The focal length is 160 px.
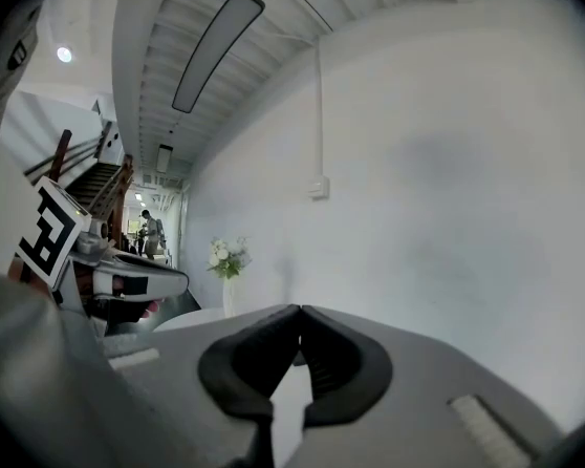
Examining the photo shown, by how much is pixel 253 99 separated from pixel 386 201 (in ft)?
5.273

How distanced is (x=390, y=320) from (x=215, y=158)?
2246 mm

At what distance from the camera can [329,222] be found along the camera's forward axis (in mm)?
631

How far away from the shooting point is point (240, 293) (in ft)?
3.675

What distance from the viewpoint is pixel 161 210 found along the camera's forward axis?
15.746ft

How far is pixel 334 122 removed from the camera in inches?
24.35

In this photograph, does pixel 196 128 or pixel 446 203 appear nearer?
pixel 446 203

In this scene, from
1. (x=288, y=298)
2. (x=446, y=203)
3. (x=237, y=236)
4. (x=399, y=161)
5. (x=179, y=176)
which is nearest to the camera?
(x=446, y=203)

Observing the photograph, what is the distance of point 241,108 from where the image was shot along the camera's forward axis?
1413 millimetres

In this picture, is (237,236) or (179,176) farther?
(179,176)

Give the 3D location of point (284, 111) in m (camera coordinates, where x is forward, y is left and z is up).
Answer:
(0.880, 0.062, 0.804)

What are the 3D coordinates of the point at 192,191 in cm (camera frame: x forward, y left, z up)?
(262.0, 186.2, 77.0)

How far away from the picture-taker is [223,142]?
1.642m

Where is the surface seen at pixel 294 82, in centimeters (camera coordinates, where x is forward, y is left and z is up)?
(84.0, 0.6, 105.8)

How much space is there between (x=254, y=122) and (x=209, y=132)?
4.463 ft

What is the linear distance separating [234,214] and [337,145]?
94.3 centimetres

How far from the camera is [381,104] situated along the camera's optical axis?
0.465 m

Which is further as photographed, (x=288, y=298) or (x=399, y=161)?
(x=288, y=298)

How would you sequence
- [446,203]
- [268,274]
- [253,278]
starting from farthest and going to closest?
1. [253,278]
2. [268,274]
3. [446,203]

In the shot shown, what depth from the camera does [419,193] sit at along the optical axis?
39.7 centimetres

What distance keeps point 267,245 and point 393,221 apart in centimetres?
66.4

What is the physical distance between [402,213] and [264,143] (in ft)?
3.203

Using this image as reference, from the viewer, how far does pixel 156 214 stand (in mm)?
4710
